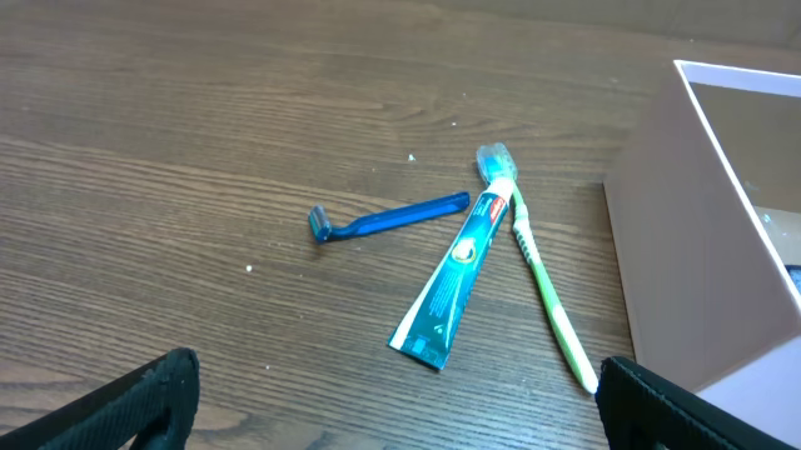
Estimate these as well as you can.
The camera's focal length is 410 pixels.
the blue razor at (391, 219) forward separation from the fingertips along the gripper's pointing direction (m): 0.184
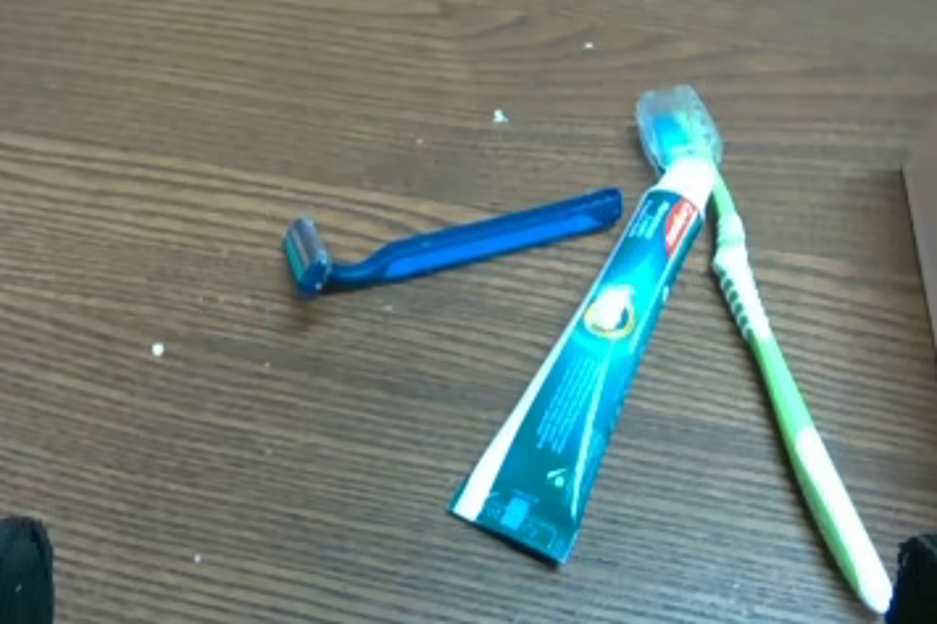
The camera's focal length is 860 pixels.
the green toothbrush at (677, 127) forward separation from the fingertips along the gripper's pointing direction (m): 0.230
